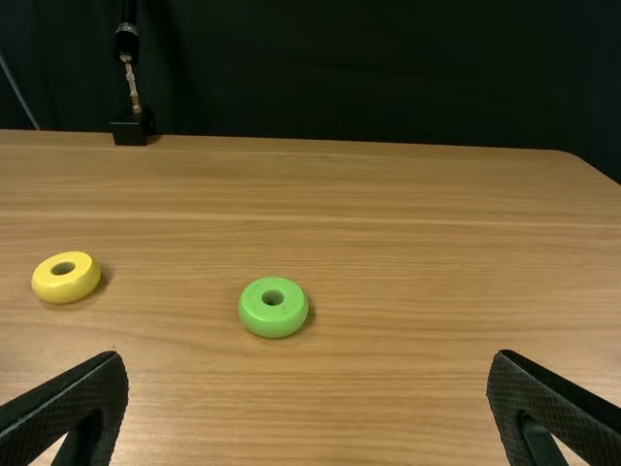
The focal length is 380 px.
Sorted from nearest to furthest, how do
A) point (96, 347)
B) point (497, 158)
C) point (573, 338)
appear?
point (96, 347) → point (573, 338) → point (497, 158)

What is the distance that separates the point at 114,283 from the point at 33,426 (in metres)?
0.279

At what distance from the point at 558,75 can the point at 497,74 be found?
9.7cm

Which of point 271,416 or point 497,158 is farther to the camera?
point 497,158

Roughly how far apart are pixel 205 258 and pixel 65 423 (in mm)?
284

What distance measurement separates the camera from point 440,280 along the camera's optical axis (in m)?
0.344

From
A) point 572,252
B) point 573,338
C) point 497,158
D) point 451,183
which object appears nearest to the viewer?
point 573,338

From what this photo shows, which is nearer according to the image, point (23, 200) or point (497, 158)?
point (23, 200)

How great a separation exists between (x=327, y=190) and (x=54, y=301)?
0.997 feet

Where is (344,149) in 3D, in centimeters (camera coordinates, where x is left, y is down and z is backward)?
(-6.2, -13.0, -57.2)

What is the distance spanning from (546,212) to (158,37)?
62.0 centimetres

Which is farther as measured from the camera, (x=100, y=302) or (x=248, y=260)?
(x=248, y=260)

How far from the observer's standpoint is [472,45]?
0.583 metres

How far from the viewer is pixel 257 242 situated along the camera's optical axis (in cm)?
37.7

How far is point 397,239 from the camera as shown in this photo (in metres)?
0.391

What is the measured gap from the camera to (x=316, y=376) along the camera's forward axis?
25.7 cm

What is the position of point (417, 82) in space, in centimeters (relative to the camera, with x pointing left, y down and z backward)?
(-18.7, -25.2, -61.7)

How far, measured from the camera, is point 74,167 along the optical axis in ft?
1.606

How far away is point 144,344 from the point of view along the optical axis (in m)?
0.272

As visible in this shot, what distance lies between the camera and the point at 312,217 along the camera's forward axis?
41.6 cm

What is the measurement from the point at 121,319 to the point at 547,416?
0.947 feet

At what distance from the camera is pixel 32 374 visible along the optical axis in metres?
0.249

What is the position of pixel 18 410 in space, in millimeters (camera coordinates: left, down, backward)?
(49, 30, -64)
